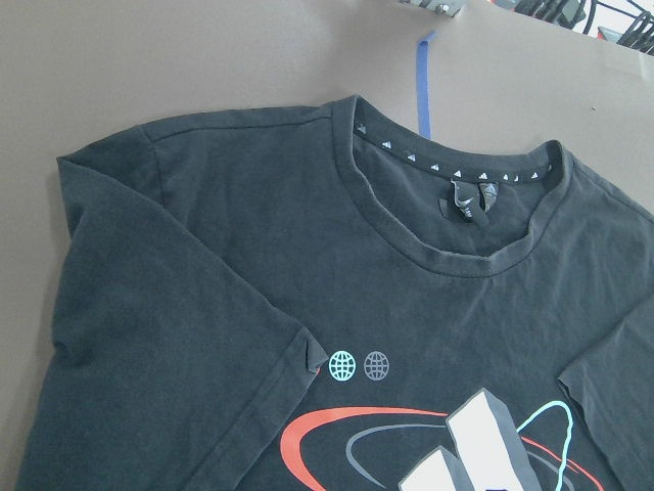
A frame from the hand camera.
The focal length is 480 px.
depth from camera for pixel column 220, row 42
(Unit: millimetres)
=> 306 mm
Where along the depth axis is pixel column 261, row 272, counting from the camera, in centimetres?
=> 28.3 cm
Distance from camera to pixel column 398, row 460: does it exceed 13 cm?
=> yes
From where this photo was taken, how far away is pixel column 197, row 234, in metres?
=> 0.273 m
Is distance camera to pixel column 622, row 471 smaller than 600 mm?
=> yes
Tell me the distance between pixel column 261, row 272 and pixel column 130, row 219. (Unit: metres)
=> 0.078 m
